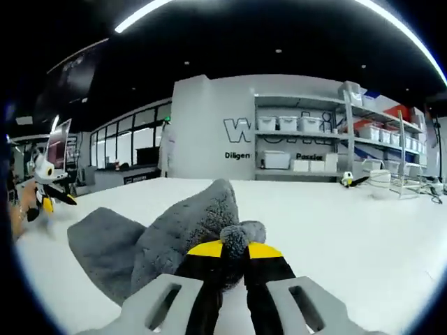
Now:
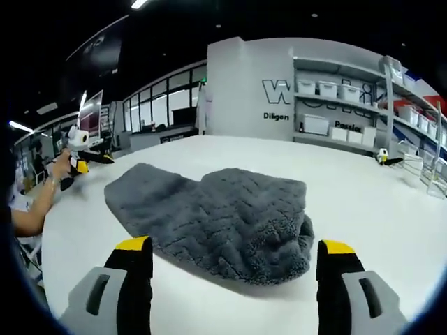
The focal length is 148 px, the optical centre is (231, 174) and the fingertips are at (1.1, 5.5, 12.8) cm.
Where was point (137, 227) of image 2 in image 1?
[100, 276]
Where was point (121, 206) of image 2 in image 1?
[84, 254]
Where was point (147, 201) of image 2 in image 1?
[109, 250]
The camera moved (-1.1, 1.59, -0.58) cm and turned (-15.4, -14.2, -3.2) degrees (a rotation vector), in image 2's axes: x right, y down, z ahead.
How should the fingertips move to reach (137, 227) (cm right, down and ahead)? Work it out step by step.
Match in image 1: (100, 276)
Lens distortion: too large to triangulate
Depth ≈ 17.9 cm
Right of the camera ≈ -14.0 cm
Down from the camera ≈ 8.0 cm
Offset = (right, down, depth) - fingertips = (-14.0, 8.0, 17.9) - (1.1, 5.5, 12.8) = (-15.1, 2.5, 5.1) cm
If I closed now, would that point be between the fingertips? no
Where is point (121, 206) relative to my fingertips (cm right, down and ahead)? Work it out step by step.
Match in image 1: (84, 254)
Lens distortion: too large to triangulate
Depth ≈ 21.0 cm
Right of the camera ≈ -19.9 cm
Down from the camera ≈ 6.0 cm
Offset = (right, down, depth) - fingertips = (-19.9, 6.0, 21.0) - (1.1, 5.5, 12.8) = (-21.0, 0.5, 8.2) cm
If I closed now, would that point be between the fingertips? no
